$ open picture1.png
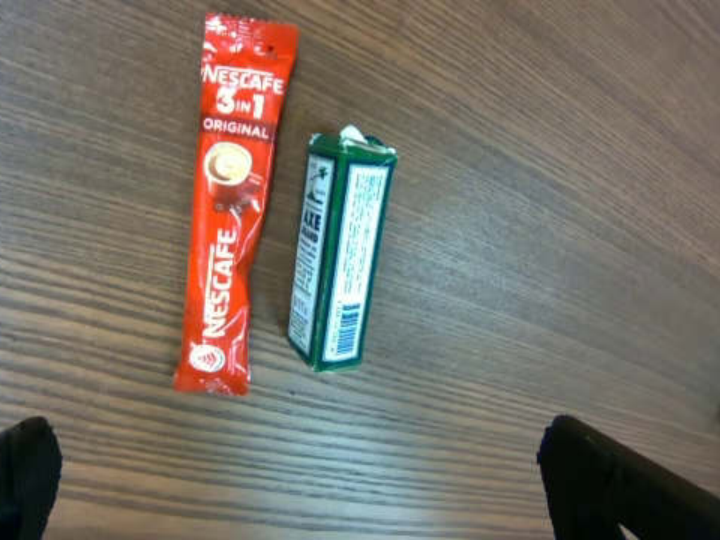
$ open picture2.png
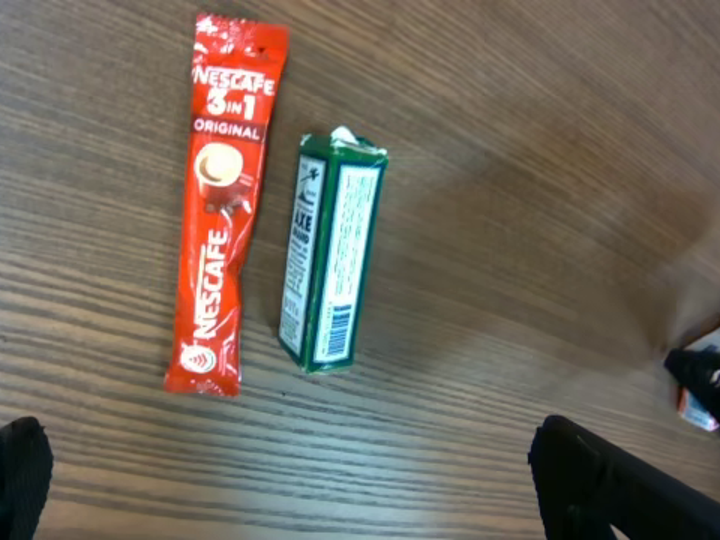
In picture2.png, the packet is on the left.
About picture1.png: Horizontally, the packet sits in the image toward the left.
